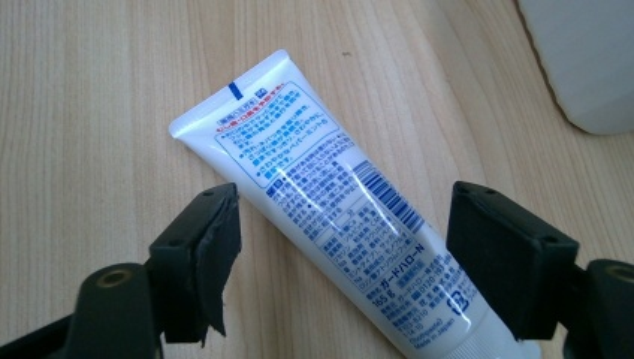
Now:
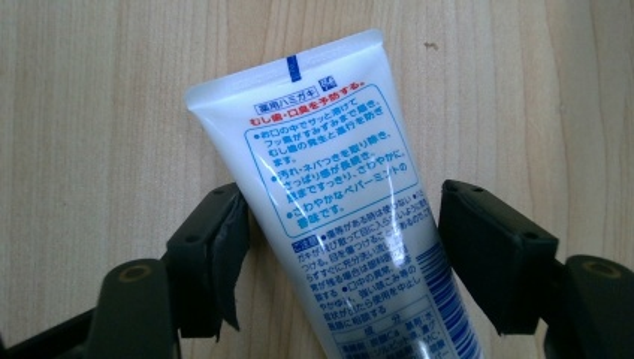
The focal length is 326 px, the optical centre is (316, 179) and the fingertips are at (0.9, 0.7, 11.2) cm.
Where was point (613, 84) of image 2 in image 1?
[479, 59]
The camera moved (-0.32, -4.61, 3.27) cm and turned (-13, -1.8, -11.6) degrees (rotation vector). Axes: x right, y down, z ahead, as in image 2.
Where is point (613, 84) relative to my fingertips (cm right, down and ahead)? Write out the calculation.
Same point in image 1: (479, 59)
Lens distortion: small
With the camera's turn undone = (479, 59) rotated by (13, 1.8, 11.6) degrees = (542, 6)
Disparity in y = 6 − 84 = -78 px
Pixels from centre = 6 − 179 = -173 px
Depth = (focal length × move down − pixels from centre × move ahead) / disparity = (326 × (-4.61) − (-173) × 3.27) / (-78) = (-1502.86 − (-565.71)) / (-78) = -937.15 / (-78) = 12.0 cm
Right of the camera = (x − centre x) × depth / focal length = (613 − 316) × 12.0 / 326 = 10.9 cm
Down from the camera = (y − centre y) × depth / focal length = (84 − 179) × 12.0 / 326 = -3.5 cm
Offset = (right, down, depth) − fingertips = (10.9, -3.5, 12.0) − (0.9, 0.7, 11.2) = (10.0, -4.2, 0.8) cm
Is that point where the fingertips would close? no
